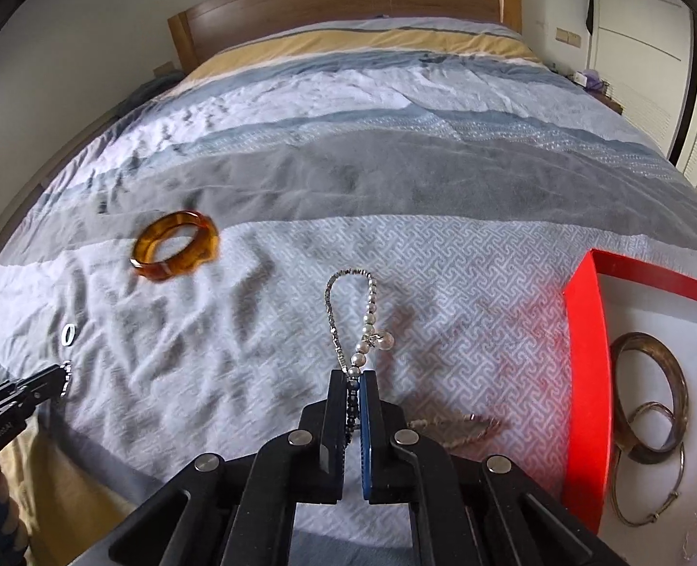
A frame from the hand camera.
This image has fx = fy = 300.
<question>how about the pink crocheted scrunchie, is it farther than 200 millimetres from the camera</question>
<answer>can't see any pink crocheted scrunchie</answer>
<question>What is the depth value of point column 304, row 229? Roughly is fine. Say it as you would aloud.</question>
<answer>two hundred one millimetres</answer>
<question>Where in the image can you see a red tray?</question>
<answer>column 585, row 360</answer>
